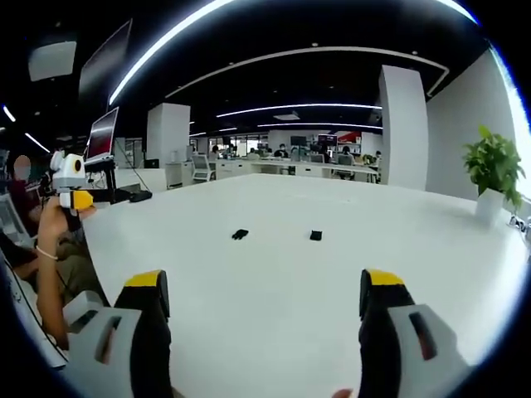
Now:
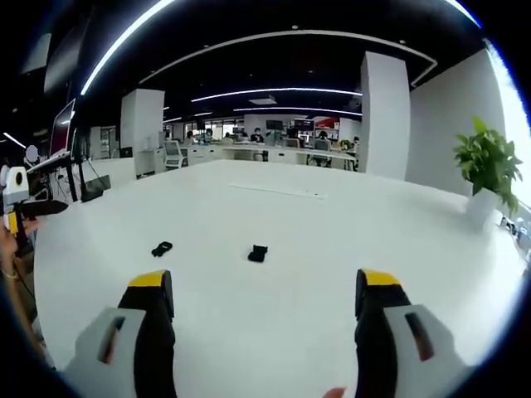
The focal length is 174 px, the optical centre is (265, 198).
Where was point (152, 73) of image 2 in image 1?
[178, 88]
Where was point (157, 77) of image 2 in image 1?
[183, 92]
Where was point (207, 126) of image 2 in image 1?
[231, 141]
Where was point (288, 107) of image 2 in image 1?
[311, 122]
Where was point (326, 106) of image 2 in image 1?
[347, 121]
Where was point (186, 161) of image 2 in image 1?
[214, 174]
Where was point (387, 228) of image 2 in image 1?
[405, 223]
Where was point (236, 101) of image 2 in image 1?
[260, 117]
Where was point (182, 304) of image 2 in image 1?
[271, 266]
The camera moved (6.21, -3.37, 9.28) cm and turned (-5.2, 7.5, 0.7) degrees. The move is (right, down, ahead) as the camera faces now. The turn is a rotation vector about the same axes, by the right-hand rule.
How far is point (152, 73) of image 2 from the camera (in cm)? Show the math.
In image 1: (178, 88)
Lens distortion: too large to triangulate
Depth ~ 262.8 cm
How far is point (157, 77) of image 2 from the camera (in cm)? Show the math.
In image 1: (183, 92)
Lens distortion: too large to triangulate
Depth ~ 300.4 cm
